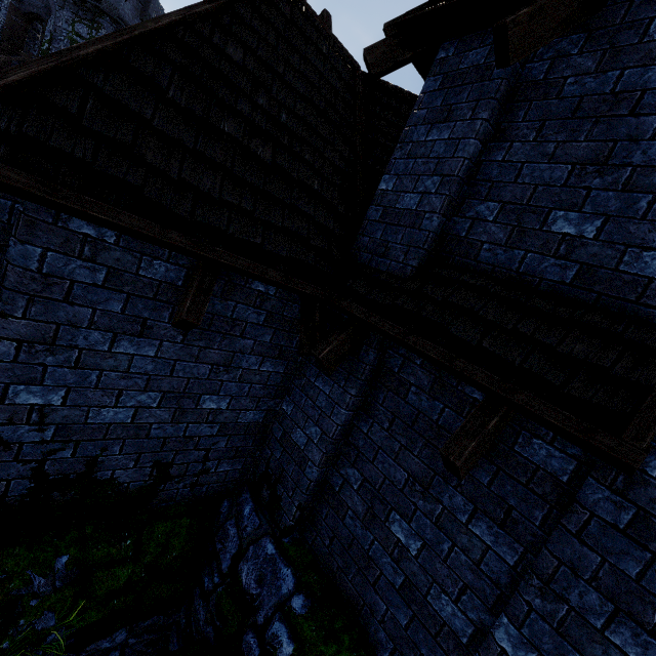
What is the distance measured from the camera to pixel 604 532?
196 centimetres

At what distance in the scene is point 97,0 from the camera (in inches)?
817

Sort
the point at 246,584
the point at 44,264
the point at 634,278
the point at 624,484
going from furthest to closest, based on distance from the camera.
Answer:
the point at 246,584, the point at 44,264, the point at 634,278, the point at 624,484

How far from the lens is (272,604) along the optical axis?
329 cm

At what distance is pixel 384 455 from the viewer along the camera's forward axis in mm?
3309

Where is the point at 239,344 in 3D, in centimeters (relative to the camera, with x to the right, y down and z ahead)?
(-101, 19, 372)

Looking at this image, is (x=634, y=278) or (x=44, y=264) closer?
(x=634, y=278)

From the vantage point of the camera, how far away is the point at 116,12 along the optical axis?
21.2 meters

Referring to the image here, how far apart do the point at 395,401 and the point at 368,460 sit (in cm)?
70

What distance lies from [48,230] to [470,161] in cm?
358

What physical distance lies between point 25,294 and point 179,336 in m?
1.18

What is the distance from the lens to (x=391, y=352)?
3498 mm

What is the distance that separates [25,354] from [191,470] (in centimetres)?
222

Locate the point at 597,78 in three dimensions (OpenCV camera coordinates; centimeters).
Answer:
(216, -201, 264)

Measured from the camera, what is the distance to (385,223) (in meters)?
3.62

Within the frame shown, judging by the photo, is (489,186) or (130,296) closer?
(130,296)

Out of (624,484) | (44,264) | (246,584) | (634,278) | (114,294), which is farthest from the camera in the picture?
(246,584)

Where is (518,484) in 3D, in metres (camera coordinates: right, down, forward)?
(1.44, 1.18, 2.48)

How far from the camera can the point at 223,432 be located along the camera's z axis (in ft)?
13.4

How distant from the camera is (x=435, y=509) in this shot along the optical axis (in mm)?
2863

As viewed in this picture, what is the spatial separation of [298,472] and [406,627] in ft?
5.52

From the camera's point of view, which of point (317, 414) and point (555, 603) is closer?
point (555, 603)

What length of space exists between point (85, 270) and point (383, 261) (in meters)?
2.70
